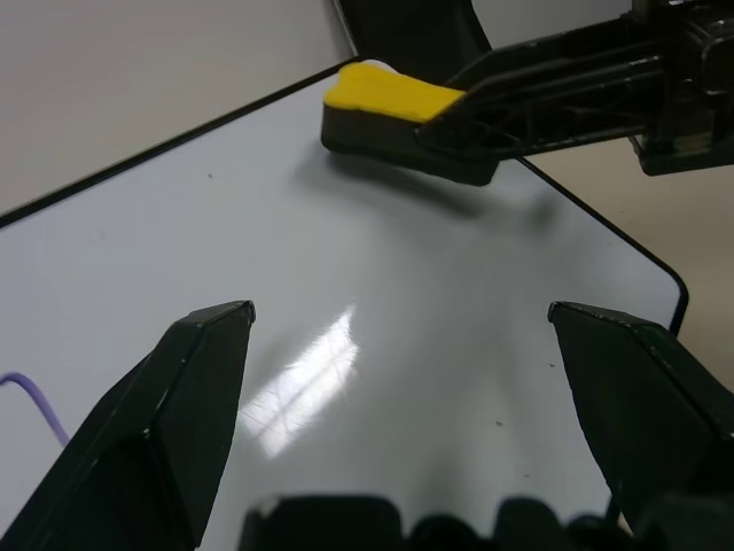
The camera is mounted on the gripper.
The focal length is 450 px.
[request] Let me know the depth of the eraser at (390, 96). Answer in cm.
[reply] Roughly 16.1 cm.
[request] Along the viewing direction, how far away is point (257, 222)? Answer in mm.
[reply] Maybe 164 mm.
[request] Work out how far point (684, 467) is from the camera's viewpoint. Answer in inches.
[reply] 2.5 in or so.
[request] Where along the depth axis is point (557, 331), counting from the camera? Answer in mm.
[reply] Estimated at 106 mm.
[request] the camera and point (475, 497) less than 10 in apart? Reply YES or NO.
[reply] YES.
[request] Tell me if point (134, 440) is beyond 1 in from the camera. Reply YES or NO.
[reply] YES.
